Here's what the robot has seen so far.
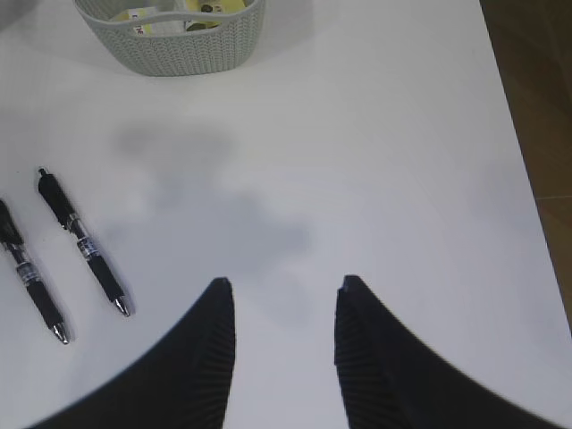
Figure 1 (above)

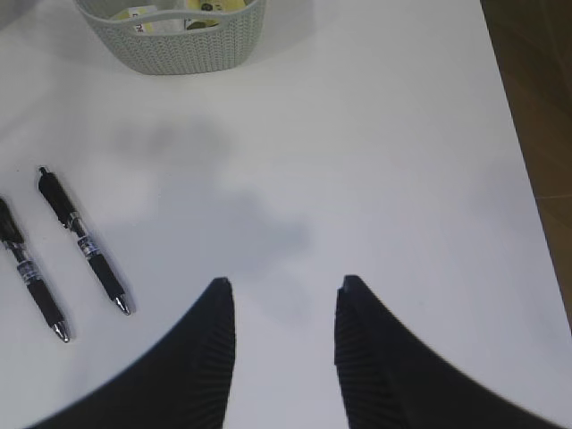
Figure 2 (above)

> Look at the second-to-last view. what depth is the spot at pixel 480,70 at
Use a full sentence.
The distance from the camera to the spot at pixel 480,70 is 17.0in.
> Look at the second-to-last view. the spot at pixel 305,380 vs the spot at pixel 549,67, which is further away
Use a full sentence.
Of the spot at pixel 305,380 and the spot at pixel 549,67, the one farther from the camera is the spot at pixel 549,67.
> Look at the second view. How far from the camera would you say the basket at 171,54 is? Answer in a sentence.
The camera's distance to the basket at 171,54 comes out to 14.5in.
